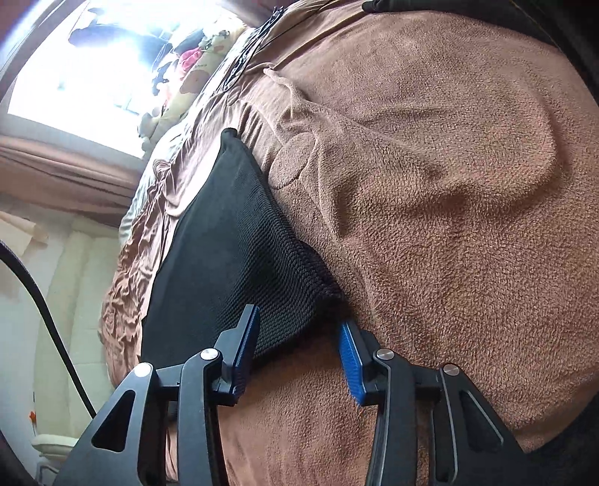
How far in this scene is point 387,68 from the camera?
126 mm

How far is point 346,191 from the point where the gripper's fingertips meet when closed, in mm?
77

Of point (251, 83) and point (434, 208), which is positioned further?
point (251, 83)

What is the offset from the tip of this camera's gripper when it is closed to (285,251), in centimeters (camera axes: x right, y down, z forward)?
(-0.8, -3.8, 0.7)

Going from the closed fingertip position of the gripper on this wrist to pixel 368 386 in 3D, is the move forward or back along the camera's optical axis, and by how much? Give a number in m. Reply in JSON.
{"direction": "back", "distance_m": 0.064}

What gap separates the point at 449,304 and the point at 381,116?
0.117 metres

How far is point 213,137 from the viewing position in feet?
1.433

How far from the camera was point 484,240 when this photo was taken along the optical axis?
0.072 metres

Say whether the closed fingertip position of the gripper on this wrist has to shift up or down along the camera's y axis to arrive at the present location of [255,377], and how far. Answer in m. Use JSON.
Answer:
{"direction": "down", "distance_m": 0.046}

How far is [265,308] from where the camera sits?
139mm

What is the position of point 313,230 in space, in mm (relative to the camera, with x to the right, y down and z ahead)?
(10, -14, 143)

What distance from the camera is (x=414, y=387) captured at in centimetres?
5.6

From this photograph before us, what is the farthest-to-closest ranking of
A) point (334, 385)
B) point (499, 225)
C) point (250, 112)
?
point (250, 112) > point (334, 385) > point (499, 225)

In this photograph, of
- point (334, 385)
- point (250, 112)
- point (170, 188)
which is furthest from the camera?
point (170, 188)

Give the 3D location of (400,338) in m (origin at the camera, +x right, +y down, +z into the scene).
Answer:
(0.043, 0.036, 0.088)

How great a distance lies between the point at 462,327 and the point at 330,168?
0.117m

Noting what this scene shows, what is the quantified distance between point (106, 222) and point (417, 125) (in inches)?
71.04

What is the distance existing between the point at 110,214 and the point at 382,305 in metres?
1.753

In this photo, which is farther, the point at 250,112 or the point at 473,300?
the point at 250,112

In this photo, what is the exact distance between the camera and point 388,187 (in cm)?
11.0

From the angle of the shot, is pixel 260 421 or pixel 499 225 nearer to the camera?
pixel 499 225

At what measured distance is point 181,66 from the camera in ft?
3.622

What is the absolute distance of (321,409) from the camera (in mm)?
104

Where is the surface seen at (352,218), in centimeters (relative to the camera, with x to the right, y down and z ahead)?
(2.9, -1.9, 12.3)

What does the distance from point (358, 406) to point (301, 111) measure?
0.220 meters

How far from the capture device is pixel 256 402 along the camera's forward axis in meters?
0.137

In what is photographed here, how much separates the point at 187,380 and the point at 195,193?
1.382ft
